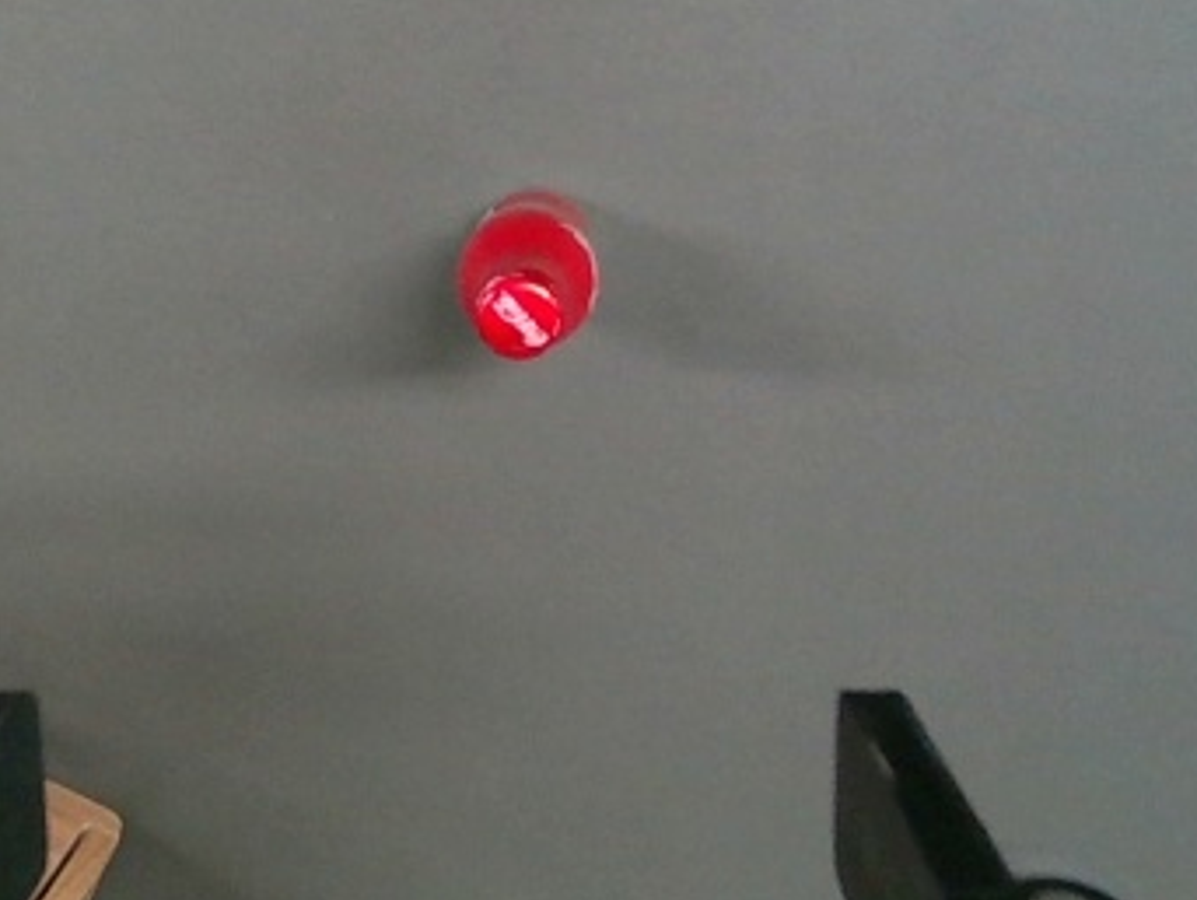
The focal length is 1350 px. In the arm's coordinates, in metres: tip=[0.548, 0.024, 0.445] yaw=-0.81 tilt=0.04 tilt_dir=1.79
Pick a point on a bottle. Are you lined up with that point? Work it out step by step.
Bottle: pixel (530, 257)
Spot straight below the gripper: (516, 309)
Gap right in the image ≈ 0.004 m
Gap up in the image ≈ 0.014 m
Image right, in the arm's axes = (cos(yaw), sin(yaw)) = (cos(-0.81), sin(-0.81)) = (0.689, -0.724)
Image up, in the arm's axes = (-sin(yaw), cos(yaw)) = (0.724, 0.689)
Move = gap right × image right + gap up × image up = 0.004 × (0.689, -0.724) + 0.014 × (0.724, 0.689) = (0.013, 0.007) m
Goal = tip + move = (0.548, 0.024) + (0.013, 0.007) = (0.561, 0.031) m
Length of the move = √(0.013² + 0.007²) = 0.015 m
Lined up (within 0.02 m)? 0.015 < 0.02, so yes
